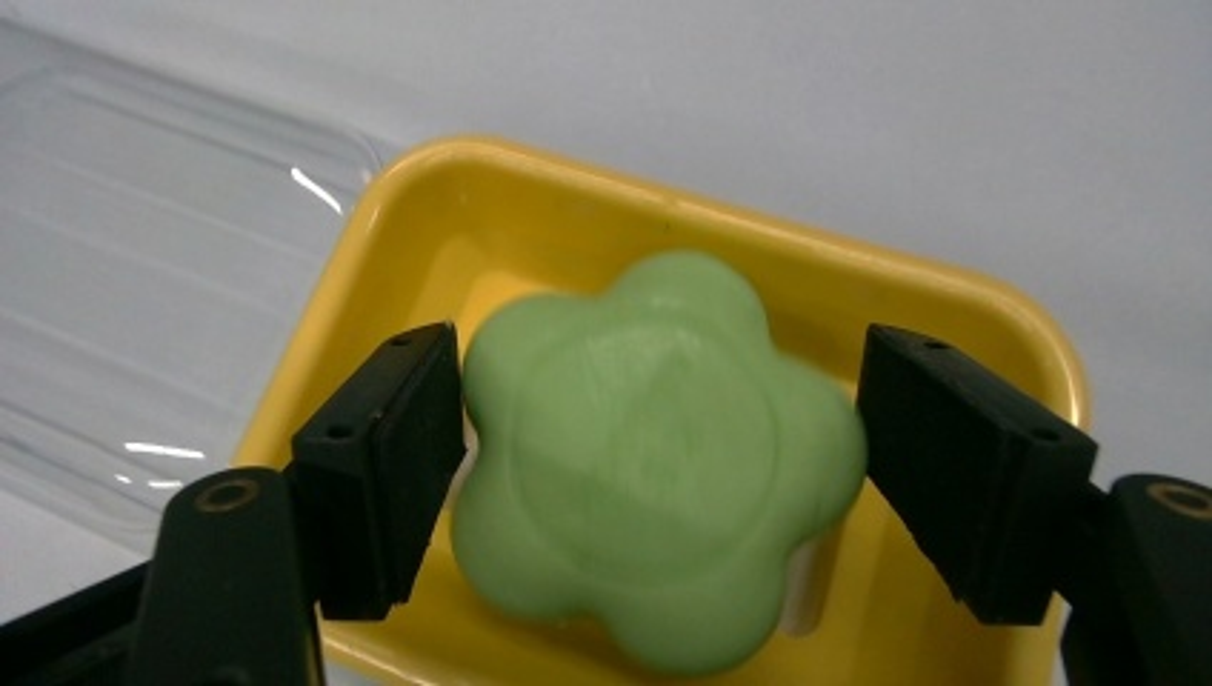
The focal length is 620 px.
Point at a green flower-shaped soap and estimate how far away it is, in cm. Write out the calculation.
Pixel: (658, 473)
Edges: (541, 617), (747, 281)
Span in the image = √((747 - 541)² + (617 - 281)²) = 394 px
Physical span ≈ 5.9 cm
Distance = focal length × physical span / span in the image = 620 × 5.9 / 394 = 9.3 cm
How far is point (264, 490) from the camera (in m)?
0.065
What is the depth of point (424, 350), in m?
0.084
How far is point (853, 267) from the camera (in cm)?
10.7
